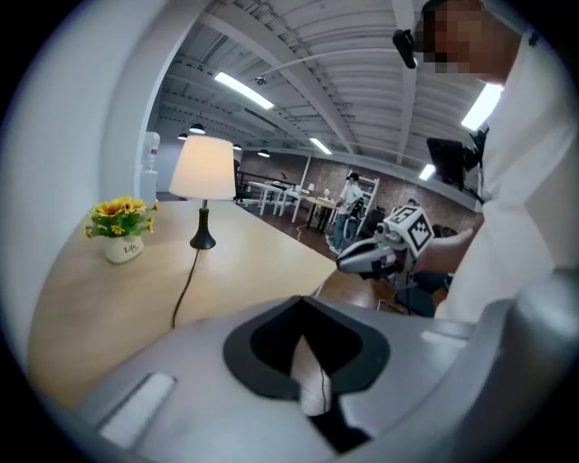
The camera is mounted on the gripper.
**Pixel [365, 298] is it farther from camera than pixel [293, 219]? Write 1 for yes and 0 for no.**
0

**How far from the camera would you say pixel [217, 115] is? Give it in feet.**
roughly 10.7 ft

**Range to pixel [195, 180]? Give it in feet.**
roughly 1.0 ft

**Depth to pixel [295, 220], please. Give it in feet.**
roughly 12.6 ft

**How far back from the lens is pixel [366, 140]? Give it in feet.**
roughly 10.6 ft

**Where along the depth axis is pixel [403, 279], counting from the camera? Give it in feet.**
roughly 0.7 ft

